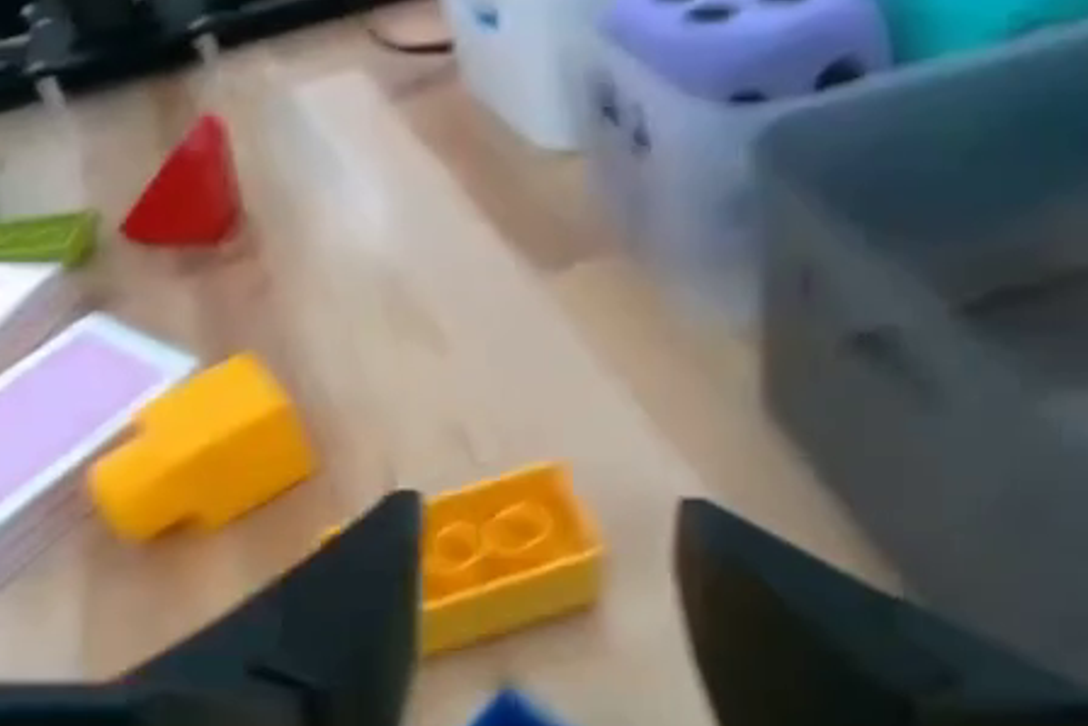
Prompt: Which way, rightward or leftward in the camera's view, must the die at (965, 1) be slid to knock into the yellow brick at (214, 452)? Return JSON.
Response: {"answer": "leftward"}

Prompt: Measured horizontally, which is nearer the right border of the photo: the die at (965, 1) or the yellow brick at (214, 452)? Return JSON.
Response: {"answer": "the die"}

